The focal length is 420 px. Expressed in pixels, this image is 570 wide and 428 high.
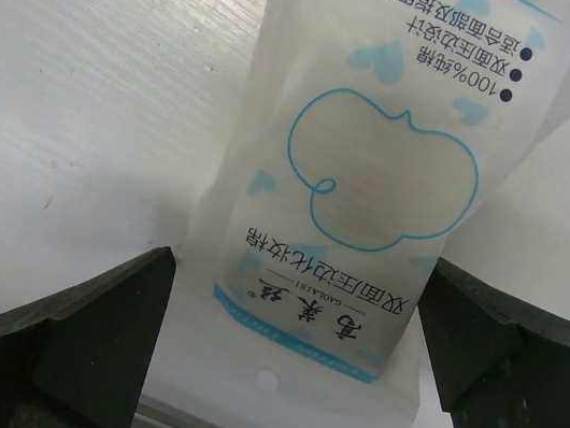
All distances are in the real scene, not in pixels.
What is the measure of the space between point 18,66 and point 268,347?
13.2cm

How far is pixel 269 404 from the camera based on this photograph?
182 millimetres

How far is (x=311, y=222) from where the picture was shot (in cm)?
11.8

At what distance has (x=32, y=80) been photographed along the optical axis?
137mm

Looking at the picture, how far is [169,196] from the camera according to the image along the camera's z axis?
0.150 meters

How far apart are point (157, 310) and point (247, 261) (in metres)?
0.038

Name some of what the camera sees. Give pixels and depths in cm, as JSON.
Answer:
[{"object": "matt white table", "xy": [94, 91], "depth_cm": 13.9}]

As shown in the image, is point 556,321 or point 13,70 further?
point 13,70

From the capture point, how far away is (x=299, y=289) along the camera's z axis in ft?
0.413

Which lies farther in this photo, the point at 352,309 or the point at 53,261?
the point at 53,261

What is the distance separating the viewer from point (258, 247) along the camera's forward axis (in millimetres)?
124

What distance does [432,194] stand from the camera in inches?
4.47

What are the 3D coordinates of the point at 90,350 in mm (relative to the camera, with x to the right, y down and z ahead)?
(-44, 31, 98)

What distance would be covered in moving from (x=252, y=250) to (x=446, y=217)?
0.185ft

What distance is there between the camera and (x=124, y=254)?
0.517ft

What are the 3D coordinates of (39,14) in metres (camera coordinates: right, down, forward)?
(-0.075, -0.061, 0.131)

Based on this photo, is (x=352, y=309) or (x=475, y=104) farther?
(x=352, y=309)

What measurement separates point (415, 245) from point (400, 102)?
1.57 inches
